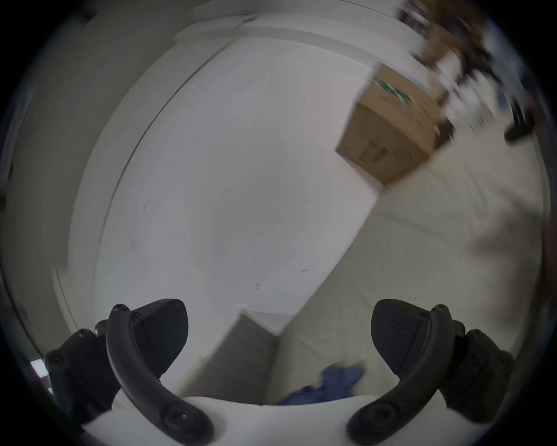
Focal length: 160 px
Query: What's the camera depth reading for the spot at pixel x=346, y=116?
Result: Depth: 1.23 meters.
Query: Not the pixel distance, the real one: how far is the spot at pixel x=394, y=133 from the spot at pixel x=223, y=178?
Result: Looks like 1.27 meters.
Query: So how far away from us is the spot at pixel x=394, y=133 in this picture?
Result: Maybe 0.62 meters.
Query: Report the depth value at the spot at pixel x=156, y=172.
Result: 1.40 meters or so.
